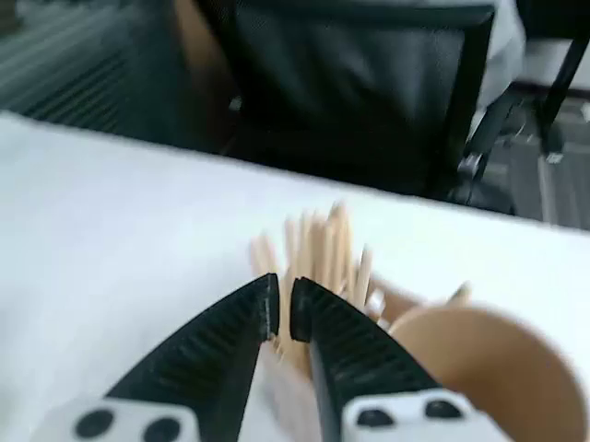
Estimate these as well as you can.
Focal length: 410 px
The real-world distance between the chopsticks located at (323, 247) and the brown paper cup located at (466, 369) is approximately 8.7 cm.
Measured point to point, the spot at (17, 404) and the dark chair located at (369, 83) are 57.8 cm apart.
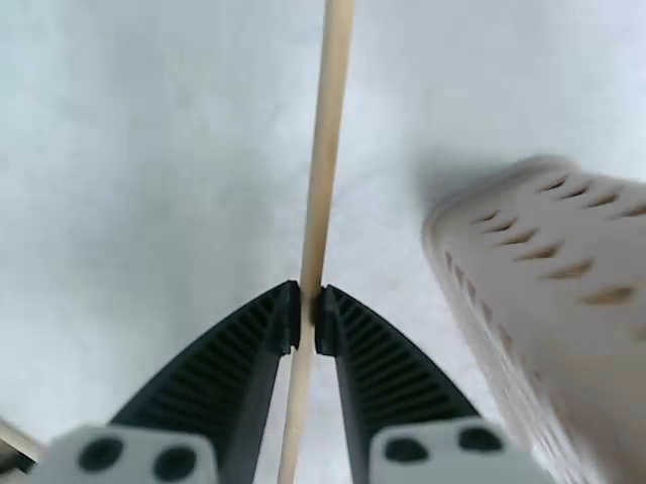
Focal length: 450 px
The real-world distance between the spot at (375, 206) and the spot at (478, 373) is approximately 9.5 cm.
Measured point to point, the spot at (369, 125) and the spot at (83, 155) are 11.8 cm apart.
